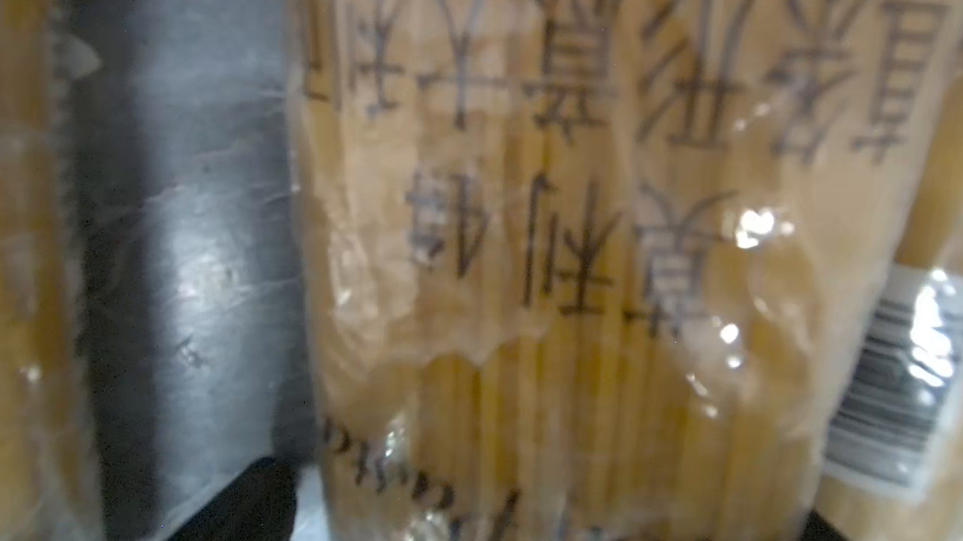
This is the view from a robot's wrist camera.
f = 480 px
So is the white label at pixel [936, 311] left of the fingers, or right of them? right
